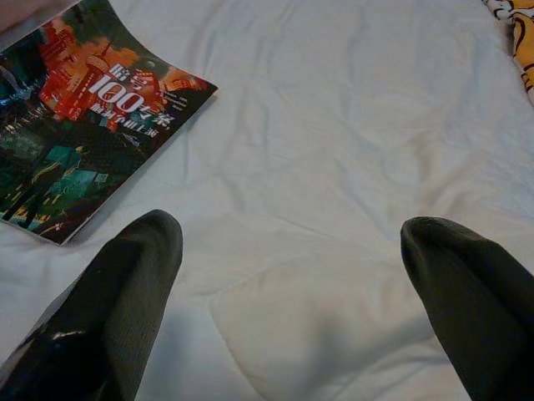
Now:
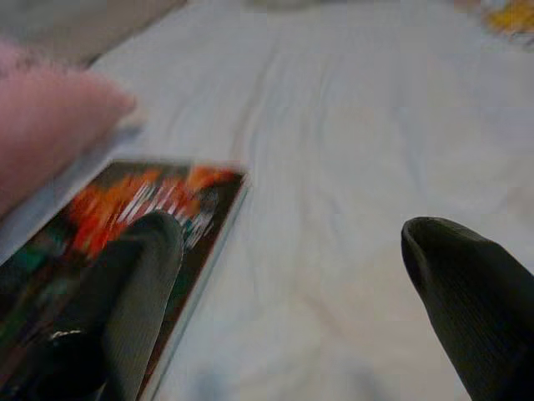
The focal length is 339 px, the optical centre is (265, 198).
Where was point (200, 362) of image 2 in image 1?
hidden
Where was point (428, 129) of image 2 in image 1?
[380, 72]
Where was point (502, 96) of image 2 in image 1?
[454, 57]
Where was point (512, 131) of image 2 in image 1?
[449, 90]
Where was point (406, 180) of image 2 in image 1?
[345, 111]
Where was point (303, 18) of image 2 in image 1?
out of view
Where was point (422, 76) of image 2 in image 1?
[393, 22]
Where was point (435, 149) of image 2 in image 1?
[379, 91]
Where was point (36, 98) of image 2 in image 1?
out of view
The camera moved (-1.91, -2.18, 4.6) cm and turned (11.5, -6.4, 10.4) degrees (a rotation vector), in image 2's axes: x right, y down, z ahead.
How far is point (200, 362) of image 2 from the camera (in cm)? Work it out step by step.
Match in image 1: hidden, so can't triangulate
Estimated depth ≈ 20.1 cm
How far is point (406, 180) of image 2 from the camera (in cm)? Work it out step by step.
Match in image 1: (345, 111)
Lens distortion: small
Corrected for the turn = (345, 111) rotated by (-11.5, 6.4, -10.4) degrees = (371, 163)
Disparity in x = 371 - 406 = -35 px
Pixels from centre = 371 - 265 = 106 px
Depth = (focal length * move right - pixels from centre * move ahead) / disparity = (339 * (-1.91) - 106 * 4.6) / (-35) = (-647.49 - 487.6) / (-35) = -1135.09 / (-35) = 32.4 cm
